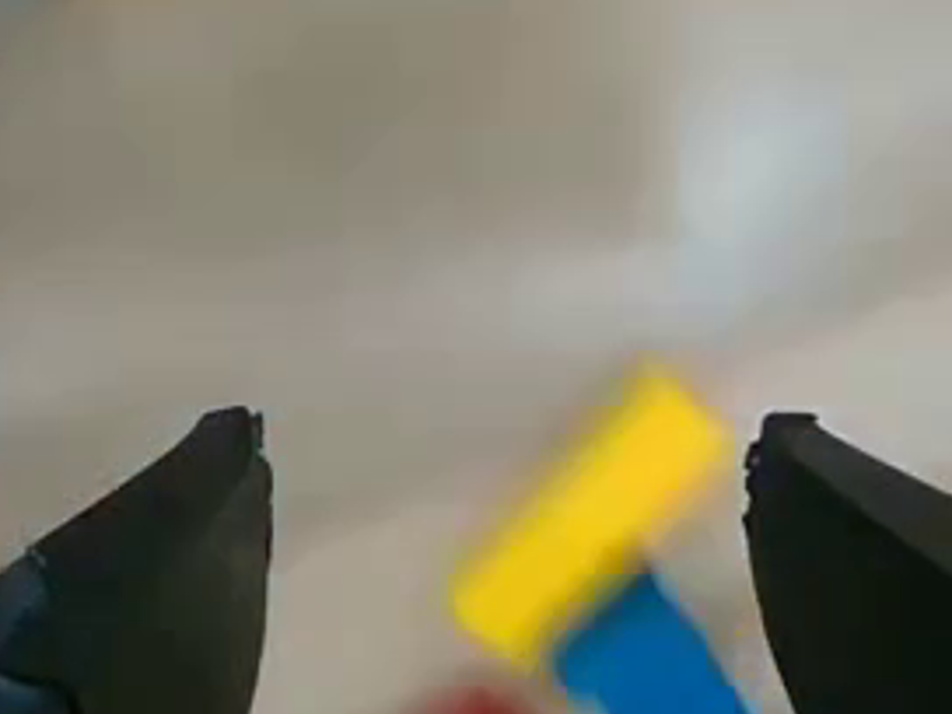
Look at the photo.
Edge to edge, the yellow block near column 635, row 474 spans 3 centimetres.
The overall length of the yellow block near column 635, row 474 works out to 8 centimetres.
In camera coordinates, the blue block near column 635, row 666 has a depth of 26 centimetres.
The estimated depth of the yellow block near column 635, row 474 from the camera is 26 centimetres.
